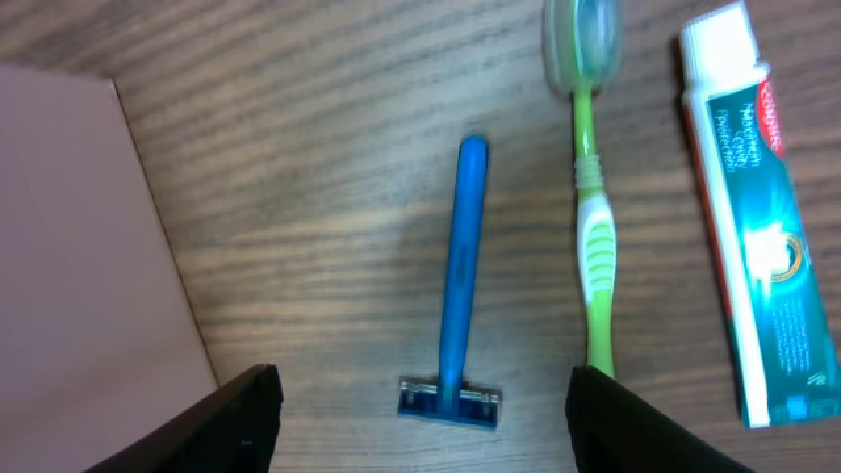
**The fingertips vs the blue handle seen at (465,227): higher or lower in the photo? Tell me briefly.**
In the photo, the fingertips appear lower than the blue handle seen at (465,227).

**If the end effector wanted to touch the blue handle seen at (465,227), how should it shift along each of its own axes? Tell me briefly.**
Roughly 0.7 inches right, 0.4 inches up and 2.7 inches forward.

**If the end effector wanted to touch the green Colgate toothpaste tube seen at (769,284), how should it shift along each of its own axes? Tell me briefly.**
Roughly 4.5 inches right, 0.0 inches up and 1.8 inches forward.

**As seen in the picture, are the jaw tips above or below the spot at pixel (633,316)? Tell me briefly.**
In the picture, the jaw tips are below the spot at pixel (633,316).

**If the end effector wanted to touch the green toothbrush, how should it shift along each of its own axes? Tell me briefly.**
Roughly 1.9 inches right, 3.0 inches up and 2.7 inches forward.

